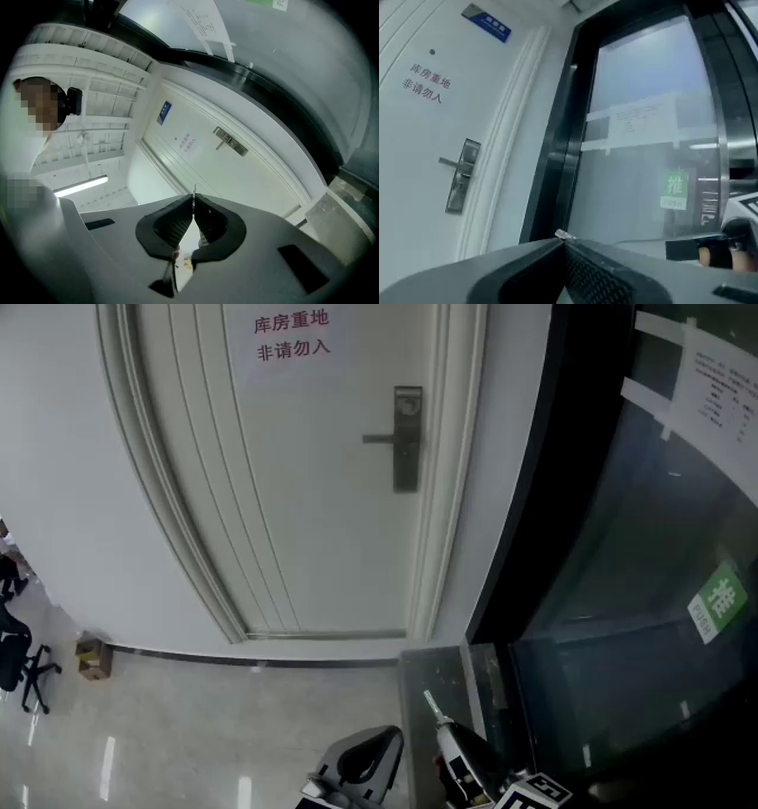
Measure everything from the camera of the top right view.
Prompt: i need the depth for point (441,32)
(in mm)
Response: 607 mm

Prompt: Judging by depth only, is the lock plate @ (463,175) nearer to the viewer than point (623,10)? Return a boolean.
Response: True

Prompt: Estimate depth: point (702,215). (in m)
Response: 0.512 m

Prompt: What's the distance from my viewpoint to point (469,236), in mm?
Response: 618 mm

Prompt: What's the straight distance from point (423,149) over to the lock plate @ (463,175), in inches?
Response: 8.0 in

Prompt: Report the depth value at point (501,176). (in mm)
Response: 757 mm

